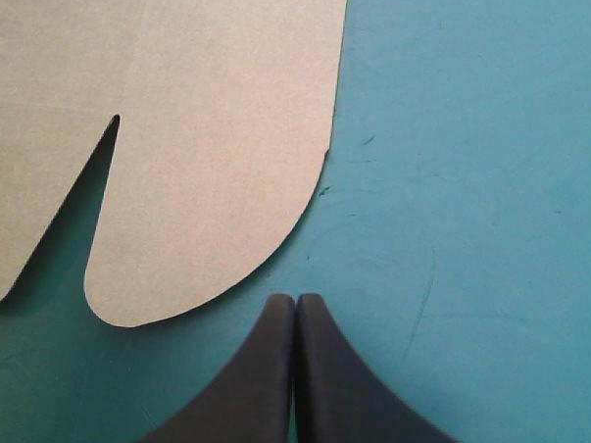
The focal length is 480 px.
Operator: For this image, determine the depth of point [308, 358].
A) 9 centimeters B) 18 centimeters
Robot: A
Operator: Point [254, 381] is how far from the camera?
A) 5 centimeters B) 8 centimeters C) 14 centimeters D) 24 centimeters
Robot: B
Operator: Give me the depth of point [353, 356].
A) 9 centimeters B) 17 centimeters C) 5 centimeters D) 32 centimeters
Robot: A
Operator: In this photo, does point [267, 427] lie less than 3 centimeters from the point the shot was taken from?
A) No B) Yes
Robot: A
Operator: Range to point [212, 400]?
A) 16 centimeters B) 7 centimeters
Robot: B
Operator: From this vantage point, how far off is point [238, 393]?
A) 15 centimeters B) 8 centimeters
Robot: B
Operator: Tell me if point [332, 435] is nearer to the camera than 3 centimeters.
A) Yes B) No
Robot: B
Operator: How far is point [212, 400] located from point [308, 358] in cm? No need to be exact.
Robot: 2 centimeters
